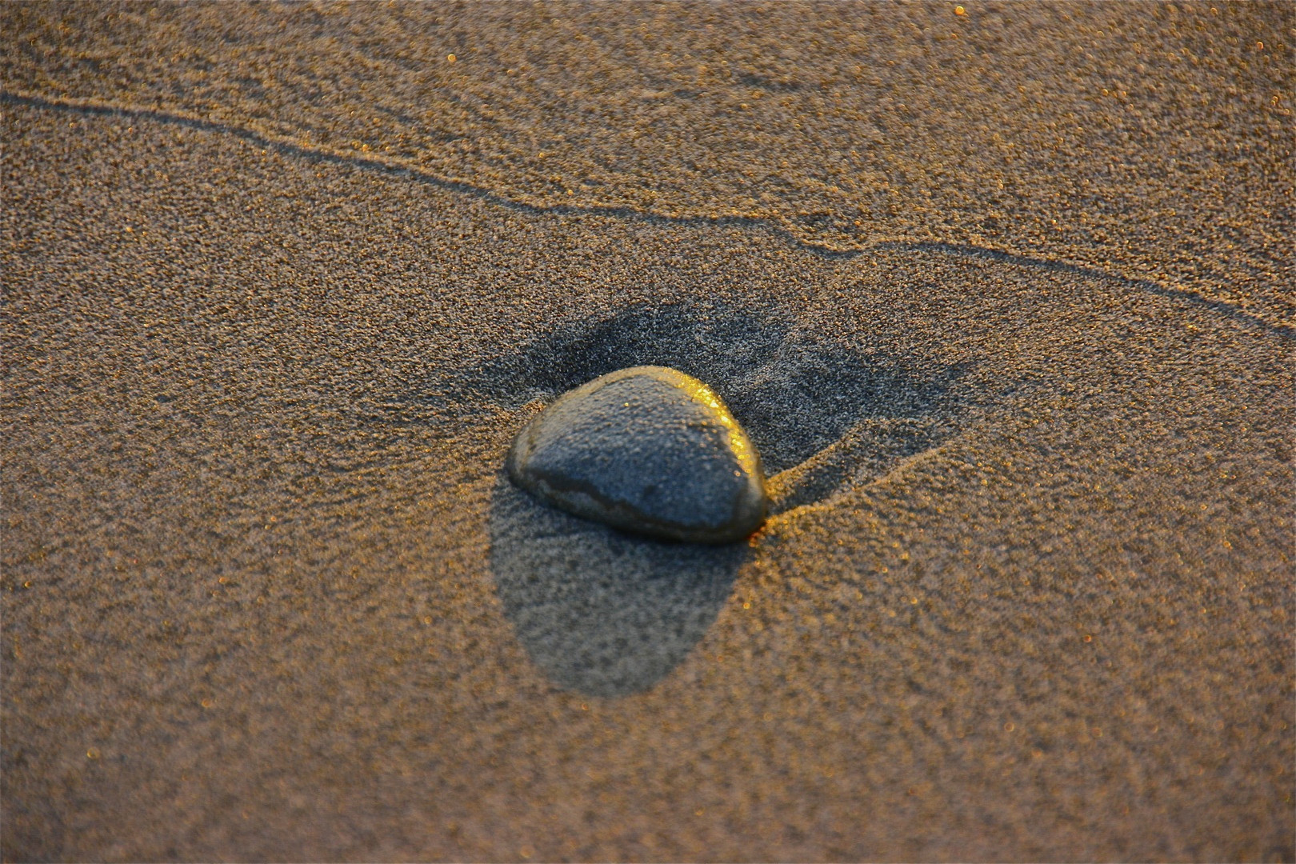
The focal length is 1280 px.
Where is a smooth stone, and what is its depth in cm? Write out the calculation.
Location: (646, 458)
Endpoints: (522, 432), (762, 483)
Apparent span = sqrt((762 - 522)^2 + (483 - 432)^2) = 245 px
True span: about 4.6 cm
Depth = focal length * true span / apparent span = 1280 * 4.6 / 245 = 24.0 cm
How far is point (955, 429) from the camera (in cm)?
25.5
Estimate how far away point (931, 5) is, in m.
0.341
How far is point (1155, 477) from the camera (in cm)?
24.7
